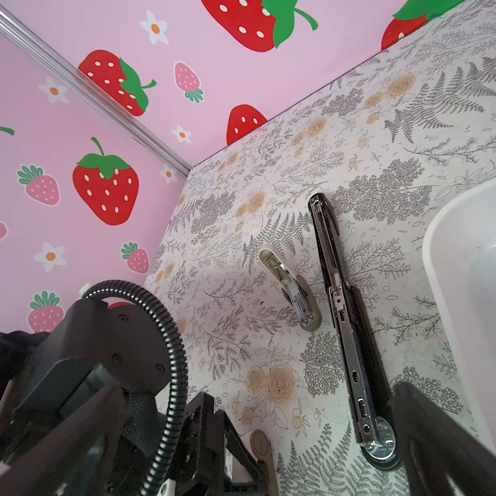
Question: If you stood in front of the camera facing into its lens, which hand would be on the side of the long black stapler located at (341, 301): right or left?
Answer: Left

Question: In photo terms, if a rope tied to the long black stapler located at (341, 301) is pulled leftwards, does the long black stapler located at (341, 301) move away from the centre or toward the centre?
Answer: Toward the centre

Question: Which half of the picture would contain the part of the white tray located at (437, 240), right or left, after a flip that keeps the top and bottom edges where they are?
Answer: Left

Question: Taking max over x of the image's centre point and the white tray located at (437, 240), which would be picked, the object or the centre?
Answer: The object

